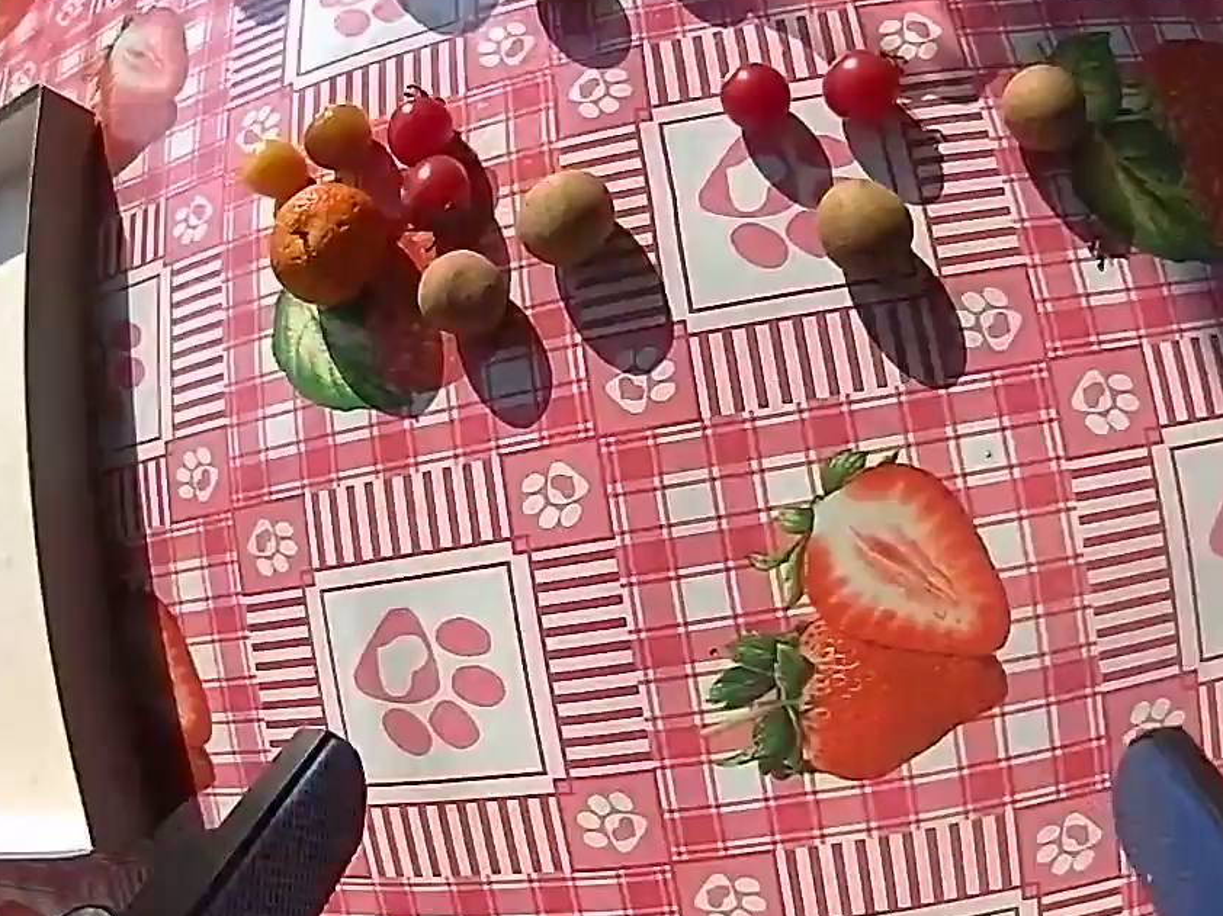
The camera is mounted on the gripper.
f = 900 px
1. The yellowish fruit located at (568,209): how wide?
a. 1.4 centimeters
b. 2.8 centimeters
b
2. How far is the red cherry tomato located at (754,97) from me, looking through this camera?
a. 23.9 centimeters
b. 11.1 centimeters
a
